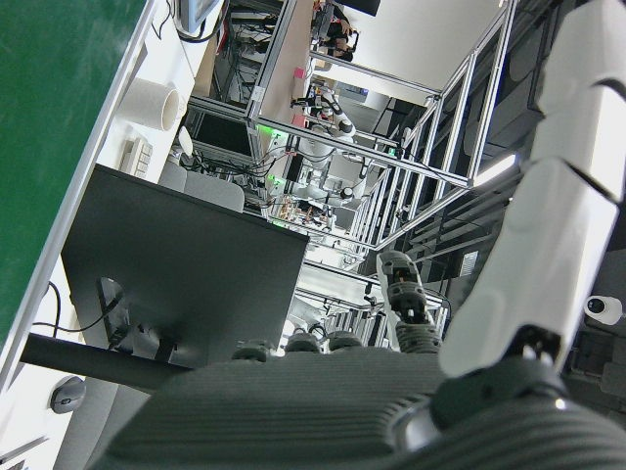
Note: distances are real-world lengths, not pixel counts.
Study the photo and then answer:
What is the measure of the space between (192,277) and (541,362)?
539 millimetres

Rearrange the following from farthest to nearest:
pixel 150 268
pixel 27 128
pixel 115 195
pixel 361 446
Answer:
pixel 150 268 > pixel 115 195 > pixel 27 128 > pixel 361 446

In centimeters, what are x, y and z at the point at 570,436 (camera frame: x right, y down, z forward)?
(3.2, 2.5, 5.7)

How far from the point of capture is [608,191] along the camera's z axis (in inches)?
2.74

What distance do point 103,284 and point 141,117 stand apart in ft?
1.169

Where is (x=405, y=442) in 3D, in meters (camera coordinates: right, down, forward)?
(0.013, 0.029, 0.066)

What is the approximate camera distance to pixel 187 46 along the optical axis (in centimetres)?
109.5

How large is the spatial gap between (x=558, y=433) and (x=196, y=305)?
58.5cm

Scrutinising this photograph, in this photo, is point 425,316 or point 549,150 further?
point 425,316

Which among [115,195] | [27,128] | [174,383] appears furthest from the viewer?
[115,195]

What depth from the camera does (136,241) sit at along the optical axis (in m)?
0.556

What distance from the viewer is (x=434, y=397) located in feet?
0.251

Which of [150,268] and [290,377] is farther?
[150,268]

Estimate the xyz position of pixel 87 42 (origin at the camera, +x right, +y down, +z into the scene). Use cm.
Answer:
(-10.6, -9.1, 21.0)

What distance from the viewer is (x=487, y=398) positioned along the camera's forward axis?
6.8 centimetres

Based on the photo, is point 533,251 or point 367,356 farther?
point 367,356

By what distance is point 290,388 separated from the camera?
0.081m

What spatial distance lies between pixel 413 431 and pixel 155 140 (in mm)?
1086

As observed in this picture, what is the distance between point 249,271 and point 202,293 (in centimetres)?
8.6

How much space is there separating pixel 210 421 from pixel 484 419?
4.1 centimetres

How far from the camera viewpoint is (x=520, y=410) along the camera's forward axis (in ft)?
0.198

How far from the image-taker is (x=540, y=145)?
7.7cm

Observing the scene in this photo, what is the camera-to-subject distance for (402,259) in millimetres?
220
